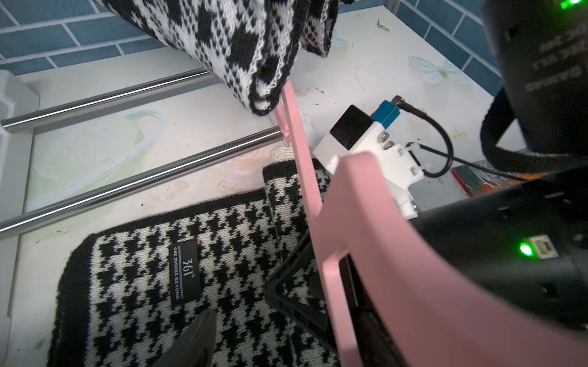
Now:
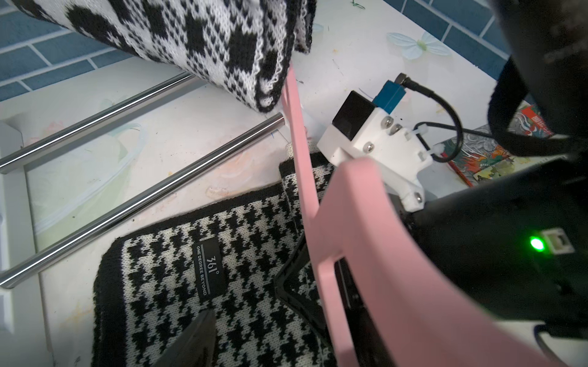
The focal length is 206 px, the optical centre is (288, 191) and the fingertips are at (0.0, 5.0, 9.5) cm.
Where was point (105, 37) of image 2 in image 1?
[130, 16]
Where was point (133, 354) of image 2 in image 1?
[93, 360]
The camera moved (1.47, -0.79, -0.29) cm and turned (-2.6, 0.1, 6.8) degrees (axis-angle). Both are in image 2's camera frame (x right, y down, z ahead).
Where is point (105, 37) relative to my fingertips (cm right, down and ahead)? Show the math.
In image 1: (130, 16)
Lens distortion: small, but non-square pixels can throw off triangulation
Depth by eye: about 17.8 cm
Right of the camera: about -15.8 cm
Down from the camera: about -12.6 cm
From the fingertips = (right, down, depth) - fingertips = (-15.8, -12.6, 17.8) - (0.0, 5.0, 9.5) = (-15.8, -17.6, 8.3) cm
Would closing now pinch that exact spot? no
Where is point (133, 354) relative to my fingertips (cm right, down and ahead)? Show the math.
In image 1: (93, 360)
Lens distortion: small, but non-square pixels can throw off triangulation
Depth by eye: about 19.0 cm
Right of the camera: about -14.4 cm
Down from the camera: about 14.1 cm
From the fingertips = (right, down, depth) - fingertips = (-14.4, 14.1, 19.0) - (0.0, 5.0, 9.5) = (-14.4, 9.1, 9.5) cm
Would closing now pinch that exact spot? no
